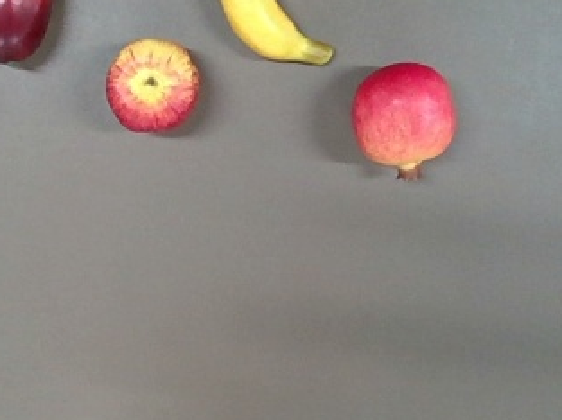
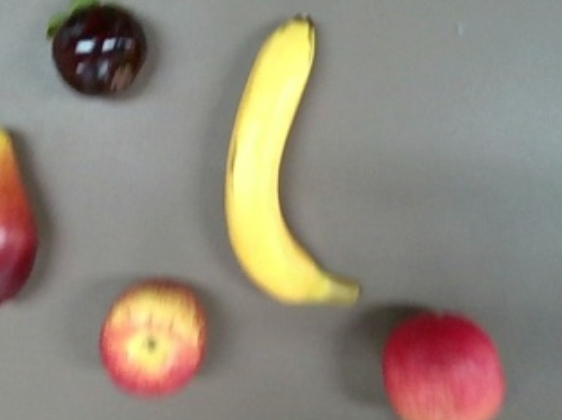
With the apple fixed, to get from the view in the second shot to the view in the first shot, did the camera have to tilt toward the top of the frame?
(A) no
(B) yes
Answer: (A)
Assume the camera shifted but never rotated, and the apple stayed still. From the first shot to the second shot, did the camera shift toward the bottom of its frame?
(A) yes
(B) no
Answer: (B)
